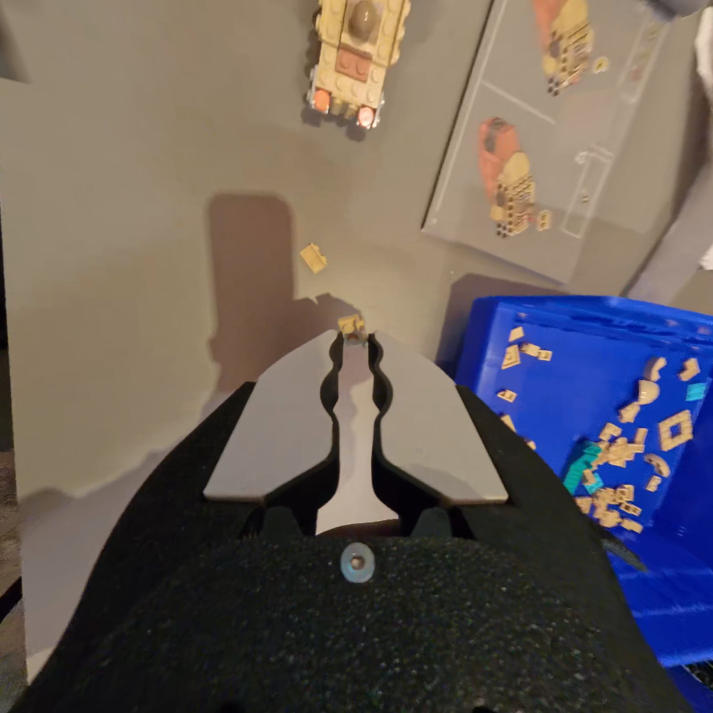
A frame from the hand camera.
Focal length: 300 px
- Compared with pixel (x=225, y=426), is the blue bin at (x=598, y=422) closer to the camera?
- no
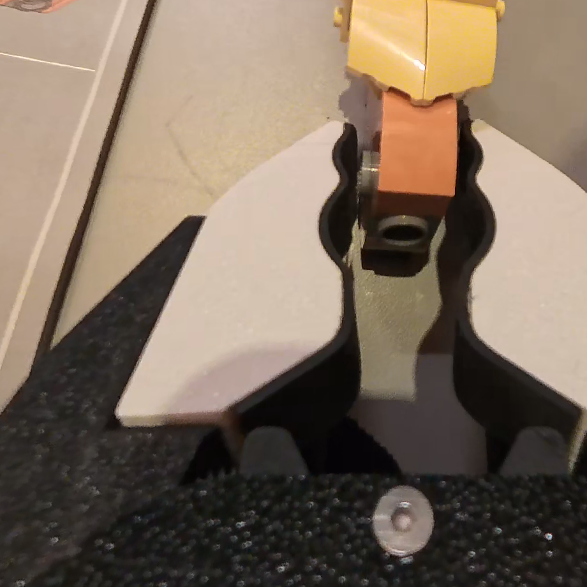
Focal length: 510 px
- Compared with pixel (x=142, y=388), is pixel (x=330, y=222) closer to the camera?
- no
